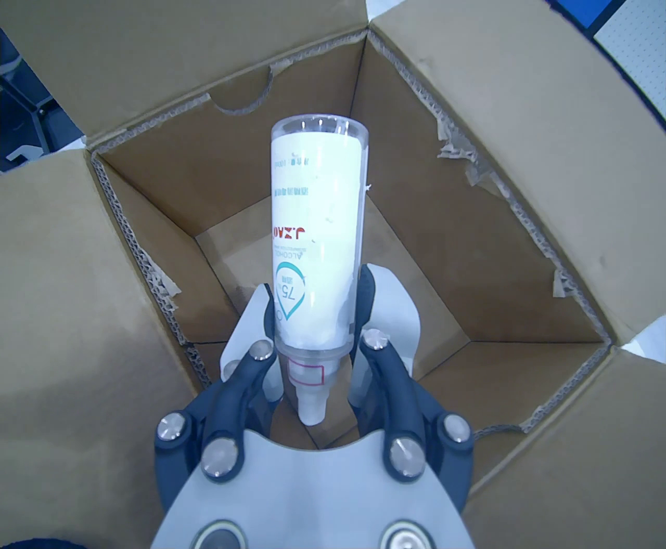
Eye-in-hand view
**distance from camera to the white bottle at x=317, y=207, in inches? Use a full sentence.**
The range from the camera to the white bottle at x=317, y=207 is 3.6 in.

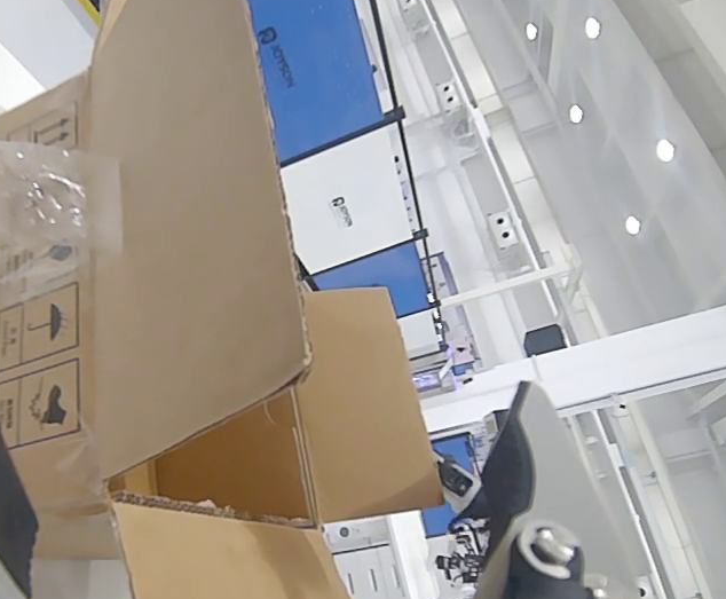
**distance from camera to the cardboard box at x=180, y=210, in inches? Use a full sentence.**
The range from the camera to the cardboard box at x=180, y=210 is 7.9 in.

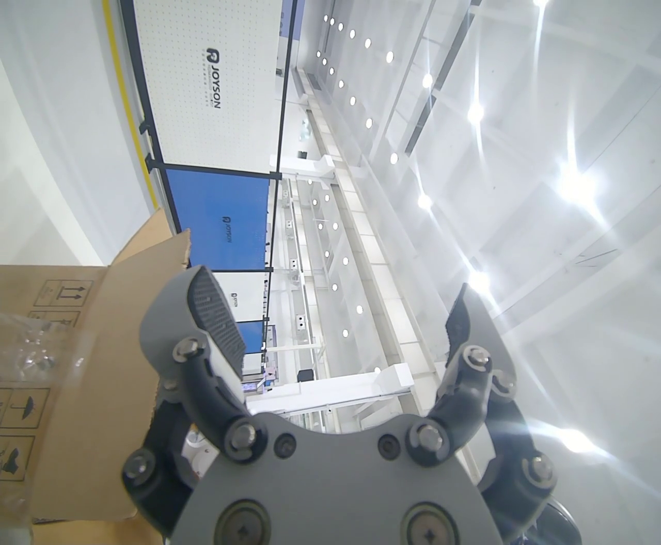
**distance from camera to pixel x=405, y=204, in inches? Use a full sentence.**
The range from the camera to pixel x=405, y=204 is 240.7 in.

